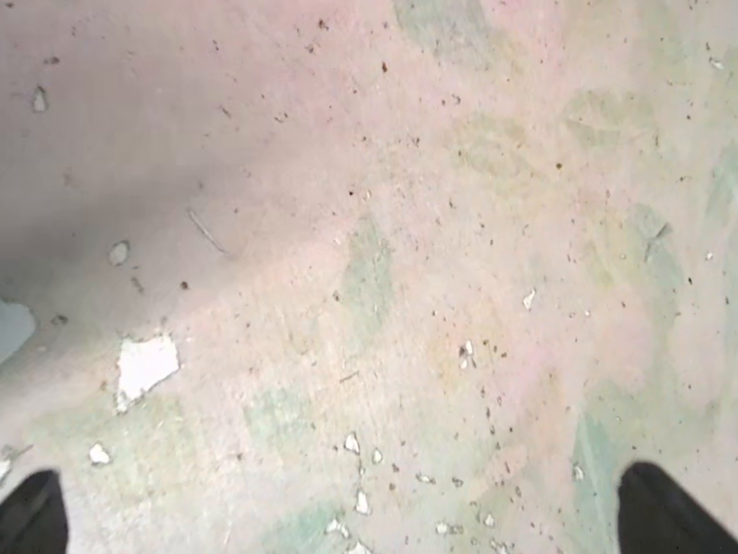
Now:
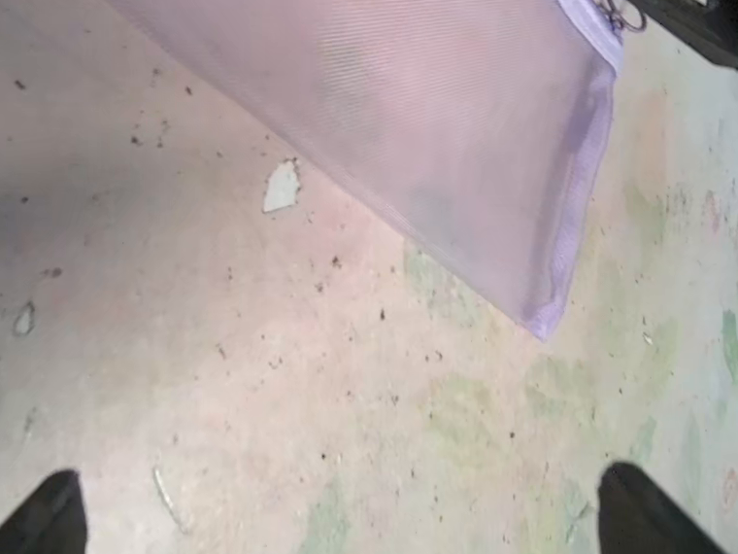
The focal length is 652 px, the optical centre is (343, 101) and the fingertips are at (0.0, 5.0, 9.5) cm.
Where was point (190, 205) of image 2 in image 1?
out of view
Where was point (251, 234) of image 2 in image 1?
[227, 9]
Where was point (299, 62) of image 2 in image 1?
out of view
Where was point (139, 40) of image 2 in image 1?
out of view
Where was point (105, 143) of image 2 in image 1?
out of view
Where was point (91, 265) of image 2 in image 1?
[84, 52]
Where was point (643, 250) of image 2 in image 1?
out of view
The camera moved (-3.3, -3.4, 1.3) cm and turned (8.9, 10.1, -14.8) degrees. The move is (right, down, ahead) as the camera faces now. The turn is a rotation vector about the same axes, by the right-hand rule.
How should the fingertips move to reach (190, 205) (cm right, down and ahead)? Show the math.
Match in image 1: out of view, so can't triangulate
Depth by eye ≈ 13.3 cm
Right of the camera = (x − centre x) × depth / focal length = (190 − 343) × 13.3 / 652 = -3.1 cm
Down from the camera = (y − centre y) × depth / focal length = (205 − 101) × 13.3 / 652 = 2.1 cm
From the fingertips = (right, down, depth) − fingertips = (-3.1, 2.1, 13.3) − (0.0, 5.0, 9.5) = (-3.1, -2.9, 3.8) cm
Is that point where the fingertips would close? no
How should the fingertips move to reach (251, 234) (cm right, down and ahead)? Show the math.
Match in image 1: (227, 9)
Lens distortion: small, but non-square pixels can throw off triangulation
Depth by eye ≈ 14.3 cm
Right of the camera ≈ -2.0 cm
Down from the camera ≈ 2.7 cm
From the fingertips = (right, down, depth) − fingertips = (-2.0, 2.7, 14.3) − (0.0, 5.0, 9.5) = (-2.0, -2.3, 4.8) cm
Is that point where the fingertips would close? no
